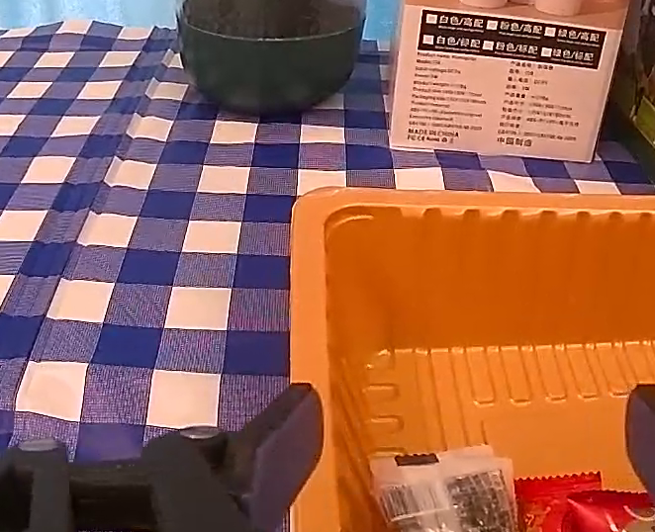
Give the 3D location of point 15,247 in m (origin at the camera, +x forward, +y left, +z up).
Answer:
(0.360, 0.163, 0.007)

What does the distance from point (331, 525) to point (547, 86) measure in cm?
32.7

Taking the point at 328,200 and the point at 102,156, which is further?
the point at 102,156

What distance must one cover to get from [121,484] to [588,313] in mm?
261

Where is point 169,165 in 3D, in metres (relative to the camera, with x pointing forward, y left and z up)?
(0.427, 0.094, 0.057)

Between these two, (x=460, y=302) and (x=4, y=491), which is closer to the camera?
(x=4, y=491)

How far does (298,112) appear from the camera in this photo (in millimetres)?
485

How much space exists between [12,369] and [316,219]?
0.148 metres

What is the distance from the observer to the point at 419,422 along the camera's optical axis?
11.28 inches

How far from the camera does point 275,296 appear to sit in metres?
0.343

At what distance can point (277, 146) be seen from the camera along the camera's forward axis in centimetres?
45.1

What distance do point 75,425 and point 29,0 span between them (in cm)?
73.2

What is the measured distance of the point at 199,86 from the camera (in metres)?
0.480

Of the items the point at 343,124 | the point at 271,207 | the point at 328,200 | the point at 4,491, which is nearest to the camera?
the point at 4,491

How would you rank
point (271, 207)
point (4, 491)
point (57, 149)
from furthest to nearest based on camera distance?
point (57, 149) > point (271, 207) > point (4, 491)

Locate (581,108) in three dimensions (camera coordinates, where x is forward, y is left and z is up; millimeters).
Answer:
(432, -155, 98)

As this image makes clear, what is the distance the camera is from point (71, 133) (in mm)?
451

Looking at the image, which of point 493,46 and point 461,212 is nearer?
point 461,212

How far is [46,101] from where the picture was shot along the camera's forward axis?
48.5cm

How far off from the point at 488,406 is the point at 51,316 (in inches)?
7.73

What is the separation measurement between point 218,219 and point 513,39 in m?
0.198

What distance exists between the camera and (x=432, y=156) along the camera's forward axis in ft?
1.474

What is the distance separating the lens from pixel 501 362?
31.0 centimetres
